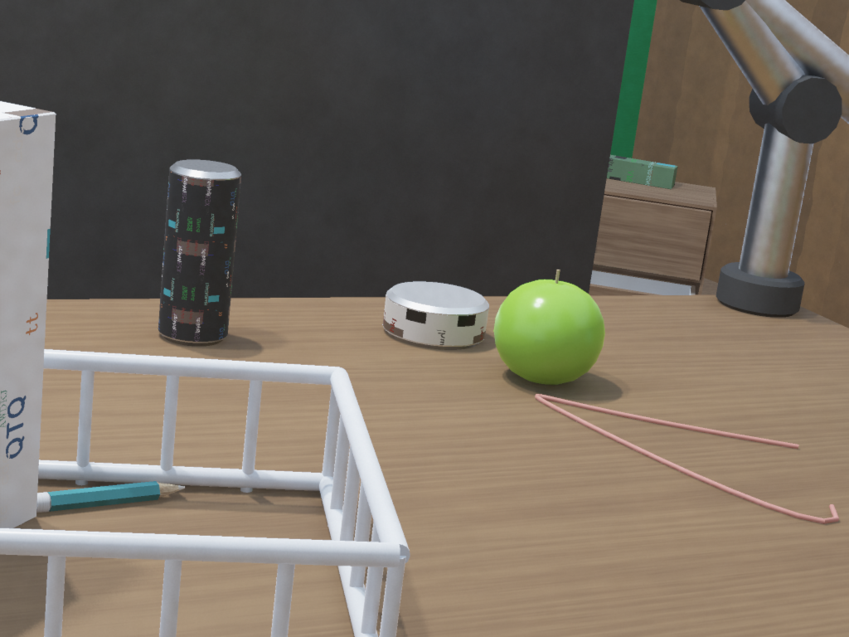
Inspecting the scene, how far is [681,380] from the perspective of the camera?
1.158m

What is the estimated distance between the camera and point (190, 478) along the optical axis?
0.834 m

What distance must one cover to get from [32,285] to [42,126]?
0.266ft

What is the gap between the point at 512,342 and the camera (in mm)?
1076

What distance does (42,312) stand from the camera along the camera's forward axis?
744mm

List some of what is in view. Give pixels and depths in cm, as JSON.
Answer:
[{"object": "pencil", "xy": [104, 496], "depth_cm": 79.8}]

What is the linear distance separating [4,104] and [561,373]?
1.627 ft

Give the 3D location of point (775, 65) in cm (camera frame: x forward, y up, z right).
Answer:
(132.6, 23.2, 32.2)

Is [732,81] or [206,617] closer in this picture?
[206,617]

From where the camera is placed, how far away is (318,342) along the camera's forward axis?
1139 millimetres

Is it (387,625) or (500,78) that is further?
(500,78)

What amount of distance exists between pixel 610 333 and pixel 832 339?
22.4 centimetres

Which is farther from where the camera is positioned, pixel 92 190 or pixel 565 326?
pixel 92 190

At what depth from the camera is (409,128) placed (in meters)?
1.651

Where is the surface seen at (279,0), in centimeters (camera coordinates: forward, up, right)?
(154.2, 33.9, -15.4)

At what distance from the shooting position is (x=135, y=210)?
1545 mm

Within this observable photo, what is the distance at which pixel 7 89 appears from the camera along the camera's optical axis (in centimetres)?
145.2

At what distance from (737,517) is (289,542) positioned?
38.5 cm
